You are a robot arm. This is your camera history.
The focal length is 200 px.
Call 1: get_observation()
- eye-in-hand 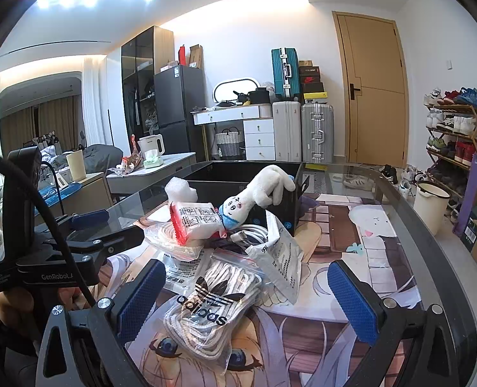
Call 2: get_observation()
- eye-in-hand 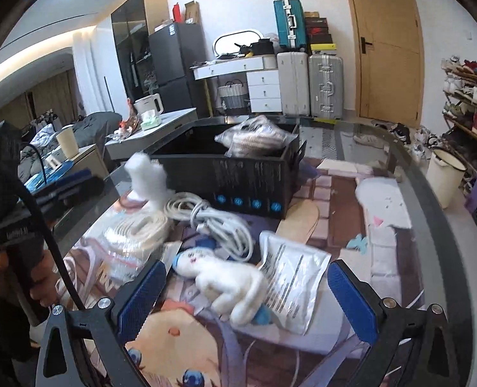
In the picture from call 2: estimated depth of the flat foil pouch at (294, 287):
5.6 inches
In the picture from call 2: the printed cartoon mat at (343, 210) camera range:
8.2 inches
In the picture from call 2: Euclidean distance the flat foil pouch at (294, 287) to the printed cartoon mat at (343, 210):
4.6 inches
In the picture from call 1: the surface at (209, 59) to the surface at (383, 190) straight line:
113.2 inches
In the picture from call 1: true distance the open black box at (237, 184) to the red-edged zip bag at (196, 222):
3.3 inches
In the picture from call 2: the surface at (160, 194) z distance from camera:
9.0 inches
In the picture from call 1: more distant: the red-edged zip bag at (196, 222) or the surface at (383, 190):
the surface at (383, 190)
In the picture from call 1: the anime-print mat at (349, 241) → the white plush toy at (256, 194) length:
5.6 inches
